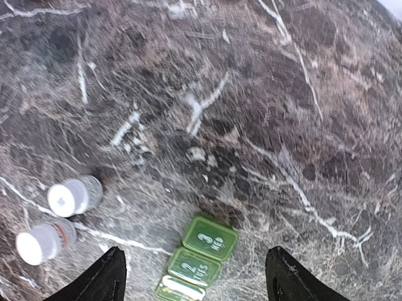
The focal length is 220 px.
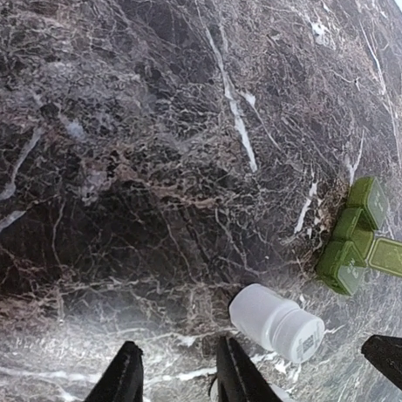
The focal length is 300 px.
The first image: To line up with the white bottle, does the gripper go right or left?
Left
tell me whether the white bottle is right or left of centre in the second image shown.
Right
